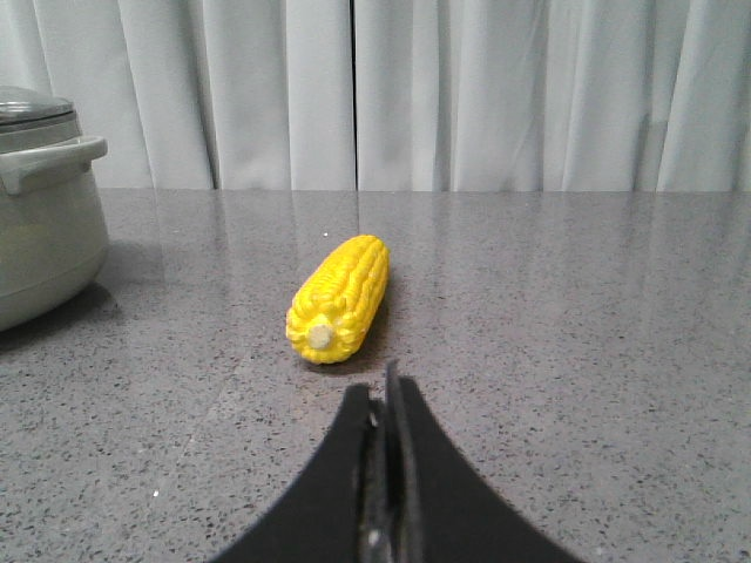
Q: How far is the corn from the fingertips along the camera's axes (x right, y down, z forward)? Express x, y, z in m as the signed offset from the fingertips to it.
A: (-0.023, -0.011, 0.205)
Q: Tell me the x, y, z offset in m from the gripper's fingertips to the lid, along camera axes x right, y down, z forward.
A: (-0.219, -0.132, 0.255)
